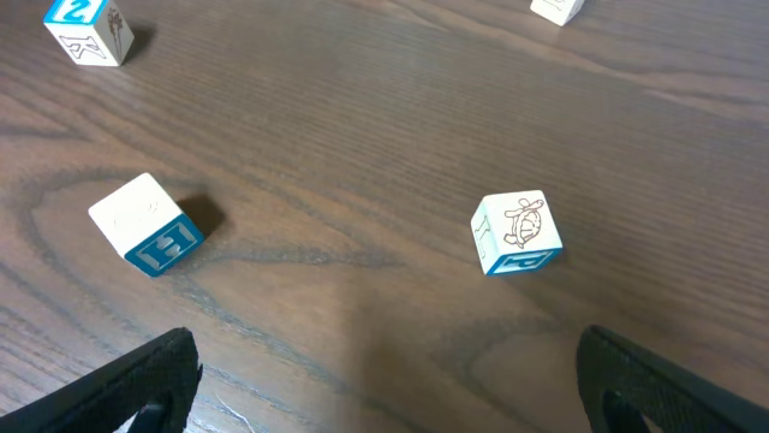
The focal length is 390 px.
1. Along the gripper's forward direction, how far do the fingertips have left to the block near [153, 235]? Measure in centimeters. Number only.
8
2. how far left or right do the fingers have to go to be in line with the block near [153, 235]
Measure in centimeters. Number only. Count right as positive.
-10
